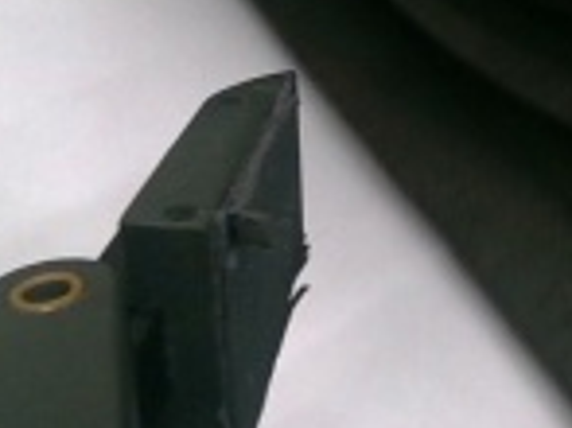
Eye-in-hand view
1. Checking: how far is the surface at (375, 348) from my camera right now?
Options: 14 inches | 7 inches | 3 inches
7 inches
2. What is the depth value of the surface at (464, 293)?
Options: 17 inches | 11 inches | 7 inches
7 inches
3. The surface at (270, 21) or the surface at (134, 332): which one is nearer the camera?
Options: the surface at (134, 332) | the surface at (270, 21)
the surface at (134, 332)
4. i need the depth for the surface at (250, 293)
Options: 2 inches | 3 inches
3 inches
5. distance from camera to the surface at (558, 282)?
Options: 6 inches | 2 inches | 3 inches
6 inches
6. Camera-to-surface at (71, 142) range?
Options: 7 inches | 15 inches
7 inches
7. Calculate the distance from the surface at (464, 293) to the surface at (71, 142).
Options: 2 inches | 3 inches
3 inches
